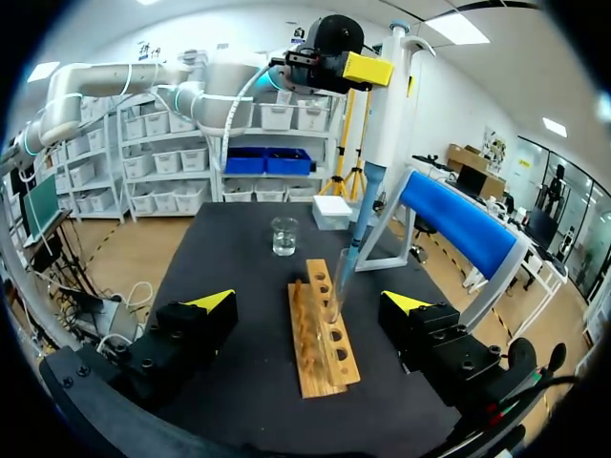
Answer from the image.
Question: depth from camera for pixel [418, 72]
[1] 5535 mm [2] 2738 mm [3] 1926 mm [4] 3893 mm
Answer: [3]

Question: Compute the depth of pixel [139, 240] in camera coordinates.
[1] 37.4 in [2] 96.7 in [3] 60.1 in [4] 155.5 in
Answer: [3]

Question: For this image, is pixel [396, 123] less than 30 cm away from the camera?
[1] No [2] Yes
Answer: [2]

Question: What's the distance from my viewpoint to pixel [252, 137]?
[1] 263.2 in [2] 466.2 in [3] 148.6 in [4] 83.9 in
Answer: [4]

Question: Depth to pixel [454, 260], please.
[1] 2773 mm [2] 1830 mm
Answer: [2]

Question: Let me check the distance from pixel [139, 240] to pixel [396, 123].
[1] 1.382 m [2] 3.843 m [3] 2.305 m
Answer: [3]

